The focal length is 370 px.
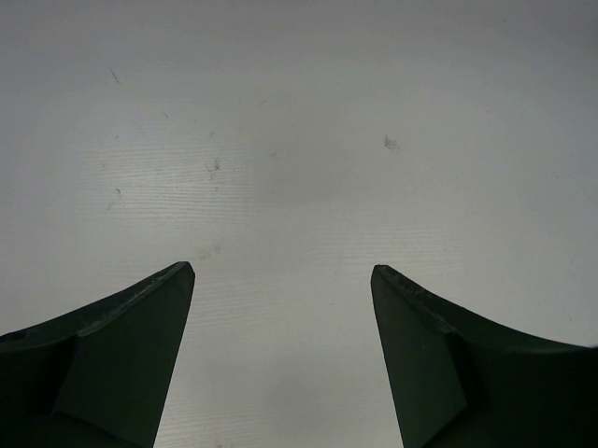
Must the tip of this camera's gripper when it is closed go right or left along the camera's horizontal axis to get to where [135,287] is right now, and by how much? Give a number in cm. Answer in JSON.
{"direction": "left", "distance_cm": 4.4}

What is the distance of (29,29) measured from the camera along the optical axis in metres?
0.34

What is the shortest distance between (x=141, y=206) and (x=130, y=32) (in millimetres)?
179

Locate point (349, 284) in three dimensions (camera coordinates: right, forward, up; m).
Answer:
(0.057, 0.380, -0.056)

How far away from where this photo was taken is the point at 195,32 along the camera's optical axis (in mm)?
376

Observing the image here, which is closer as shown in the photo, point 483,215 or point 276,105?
point 276,105

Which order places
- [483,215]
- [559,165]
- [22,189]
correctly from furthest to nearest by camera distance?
[559,165] > [483,215] > [22,189]

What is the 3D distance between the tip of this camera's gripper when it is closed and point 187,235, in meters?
0.23

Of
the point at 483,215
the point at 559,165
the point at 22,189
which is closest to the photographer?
the point at 22,189

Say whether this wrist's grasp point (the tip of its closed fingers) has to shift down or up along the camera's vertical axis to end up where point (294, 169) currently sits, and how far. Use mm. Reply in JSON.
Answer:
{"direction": "up", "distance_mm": 80}

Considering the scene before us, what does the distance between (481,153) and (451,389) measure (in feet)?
1.38

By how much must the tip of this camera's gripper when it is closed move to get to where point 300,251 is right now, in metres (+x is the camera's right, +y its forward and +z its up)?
(0.010, 0.224, -0.005)

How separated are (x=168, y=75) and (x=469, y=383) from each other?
38.5 centimetres

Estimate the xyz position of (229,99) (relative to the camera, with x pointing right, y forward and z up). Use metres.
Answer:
(-0.068, 0.375, 0.135)

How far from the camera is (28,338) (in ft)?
0.23

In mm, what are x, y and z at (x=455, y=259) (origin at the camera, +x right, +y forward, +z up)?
(179, 408, -33)

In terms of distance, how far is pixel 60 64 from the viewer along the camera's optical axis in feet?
1.13

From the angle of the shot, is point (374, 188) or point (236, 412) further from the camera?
point (374, 188)

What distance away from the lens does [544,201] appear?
44.1 centimetres

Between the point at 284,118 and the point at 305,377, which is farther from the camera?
the point at 284,118

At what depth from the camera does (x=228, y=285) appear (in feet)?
1.17

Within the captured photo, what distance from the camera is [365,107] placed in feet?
1.33

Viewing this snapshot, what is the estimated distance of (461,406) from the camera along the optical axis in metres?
0.07

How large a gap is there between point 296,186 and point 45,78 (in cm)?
26.0

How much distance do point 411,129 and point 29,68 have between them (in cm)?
39.2

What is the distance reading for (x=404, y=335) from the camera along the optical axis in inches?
4.24

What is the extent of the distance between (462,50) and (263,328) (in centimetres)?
40.3
